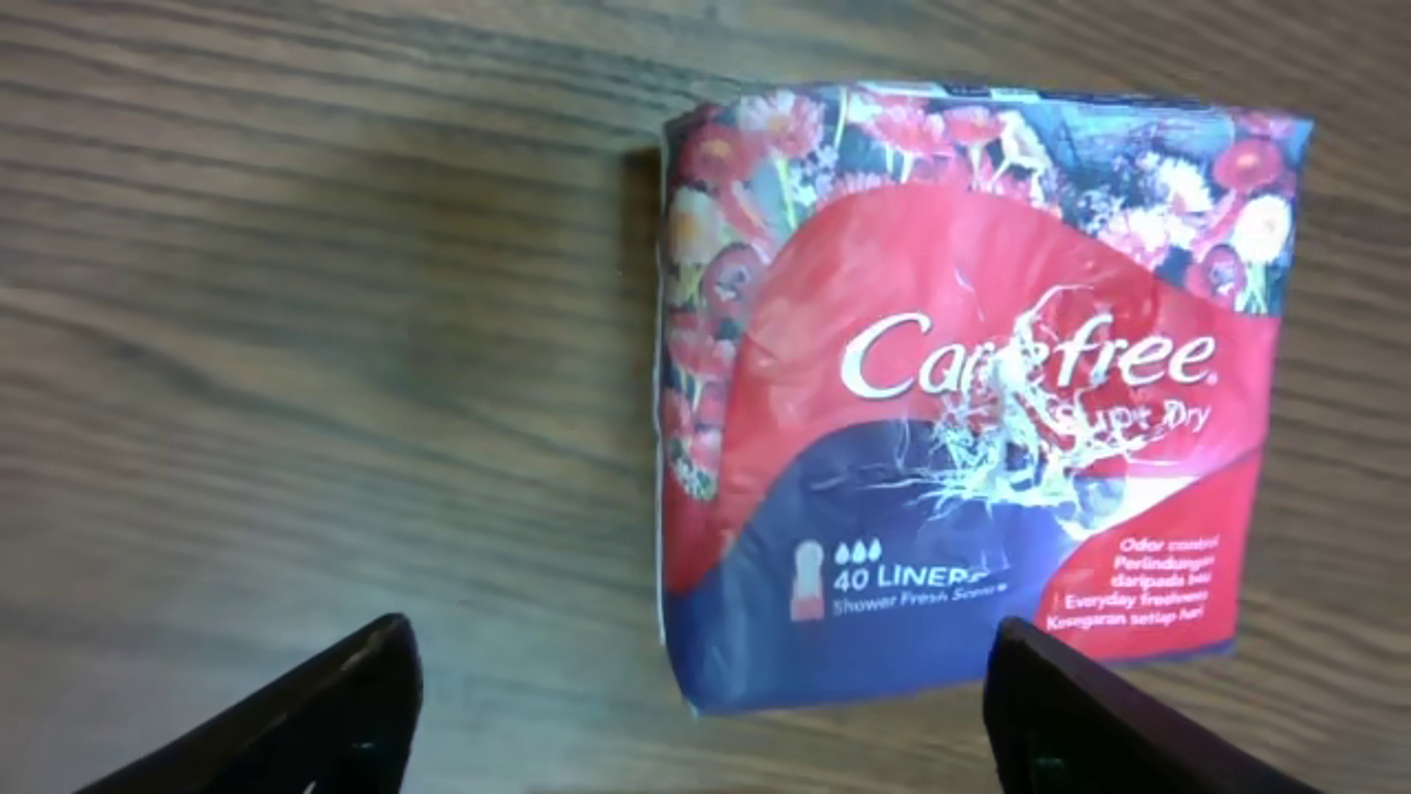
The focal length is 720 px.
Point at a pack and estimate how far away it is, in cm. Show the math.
Position in the image: (968, 398)
Opposite edges: (968, 680), (988, 92)
Apparent size = sqrt((988 - 968)^2 + (680 - 92)^2) = 588 px
Actual size ≈ 10.2 cm
Distance = focal length * actual size / apparent size = 720 * 10.2 / 588 = 12.5 cm
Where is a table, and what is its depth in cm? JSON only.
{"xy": [263, 263], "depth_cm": 16.3}
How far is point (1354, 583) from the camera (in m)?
0.24
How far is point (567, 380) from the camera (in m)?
0.18
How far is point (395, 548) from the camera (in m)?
0.18
